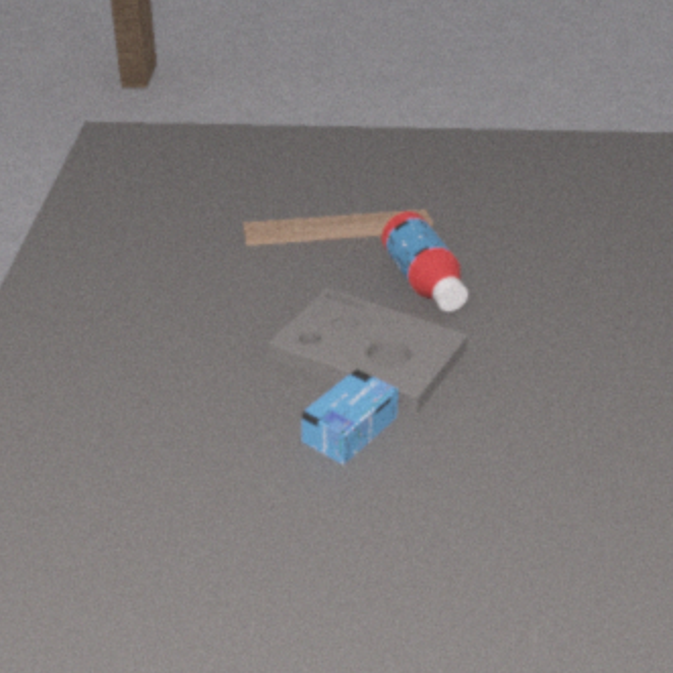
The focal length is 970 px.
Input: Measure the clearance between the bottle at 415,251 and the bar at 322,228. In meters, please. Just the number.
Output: 0.04
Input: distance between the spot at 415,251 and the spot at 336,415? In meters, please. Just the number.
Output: 0.24
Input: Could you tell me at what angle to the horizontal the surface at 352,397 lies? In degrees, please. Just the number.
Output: 0
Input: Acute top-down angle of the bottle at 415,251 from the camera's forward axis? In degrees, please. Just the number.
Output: 19
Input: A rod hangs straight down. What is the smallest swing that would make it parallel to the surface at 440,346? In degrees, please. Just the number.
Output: 89
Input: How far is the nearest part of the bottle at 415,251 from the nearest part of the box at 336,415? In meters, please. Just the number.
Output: 0.14
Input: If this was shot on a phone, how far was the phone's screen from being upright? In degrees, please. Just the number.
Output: 37
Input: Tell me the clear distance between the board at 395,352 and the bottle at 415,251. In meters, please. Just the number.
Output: 0.03
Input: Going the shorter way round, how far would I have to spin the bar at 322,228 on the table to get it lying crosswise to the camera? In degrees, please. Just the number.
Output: 10
